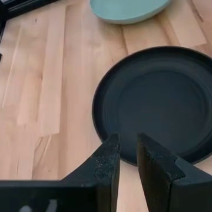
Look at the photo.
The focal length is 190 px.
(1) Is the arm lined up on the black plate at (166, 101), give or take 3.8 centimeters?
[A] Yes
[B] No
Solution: [B]
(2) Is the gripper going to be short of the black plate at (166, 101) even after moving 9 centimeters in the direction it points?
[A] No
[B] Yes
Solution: [B]
